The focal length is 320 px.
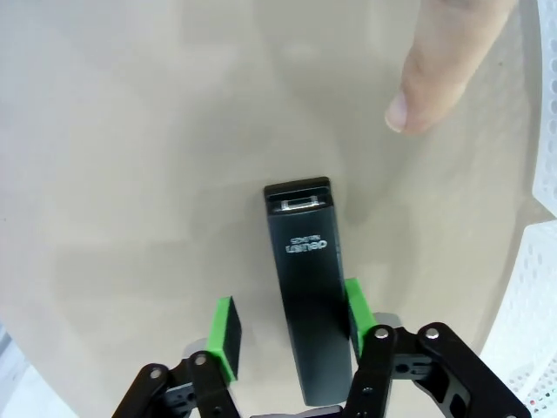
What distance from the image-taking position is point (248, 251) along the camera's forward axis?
0.518 ft

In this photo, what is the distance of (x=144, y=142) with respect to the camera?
5.09 inches

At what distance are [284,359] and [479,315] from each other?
0.515 ft

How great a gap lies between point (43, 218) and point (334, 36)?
167 millimetres

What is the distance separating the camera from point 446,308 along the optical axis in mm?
197

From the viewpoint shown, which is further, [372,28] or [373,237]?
[373,237]

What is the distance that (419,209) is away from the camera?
162 mm

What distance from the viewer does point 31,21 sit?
0.095m

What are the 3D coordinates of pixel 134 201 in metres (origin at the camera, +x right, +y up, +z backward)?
(-0.065, 0.007, -0.140)

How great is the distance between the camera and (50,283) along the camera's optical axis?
152 mm

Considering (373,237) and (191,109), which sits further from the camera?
(373,237)

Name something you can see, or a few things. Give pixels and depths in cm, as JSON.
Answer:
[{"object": "stapler", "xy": [306, 288], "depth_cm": 13.6}]

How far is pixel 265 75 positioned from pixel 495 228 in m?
0.171

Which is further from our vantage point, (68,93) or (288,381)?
(288,381)

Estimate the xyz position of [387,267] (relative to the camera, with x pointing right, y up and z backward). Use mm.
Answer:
(68, -30, -175)

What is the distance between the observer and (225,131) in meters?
0.132

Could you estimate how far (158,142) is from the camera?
0.130 metres

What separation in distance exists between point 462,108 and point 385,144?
0.170 feet
